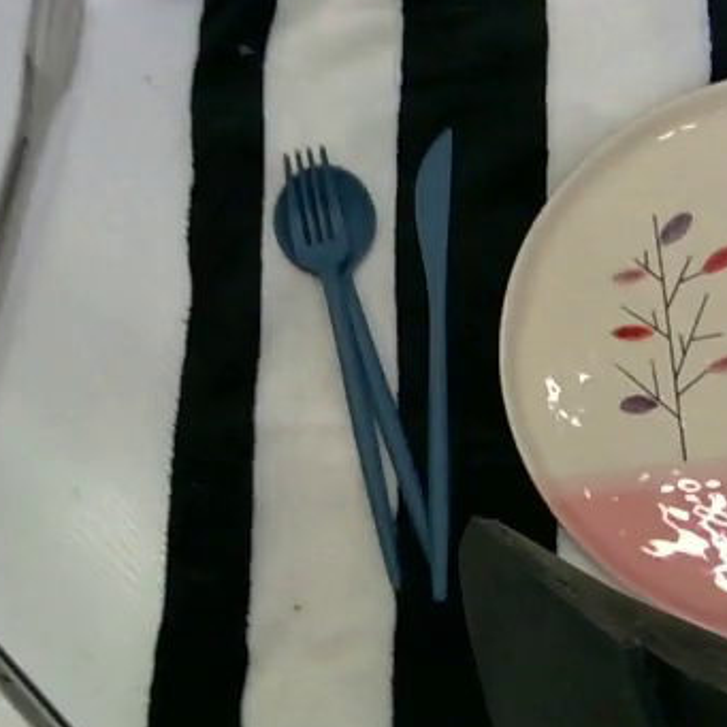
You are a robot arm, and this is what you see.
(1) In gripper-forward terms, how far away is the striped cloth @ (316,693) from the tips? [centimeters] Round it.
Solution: around 5 cm
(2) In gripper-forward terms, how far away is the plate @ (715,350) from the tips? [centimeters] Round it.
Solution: around 13 cm
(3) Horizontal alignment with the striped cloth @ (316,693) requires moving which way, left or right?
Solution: right
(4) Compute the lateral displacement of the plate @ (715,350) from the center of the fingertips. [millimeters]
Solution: 173 mm right
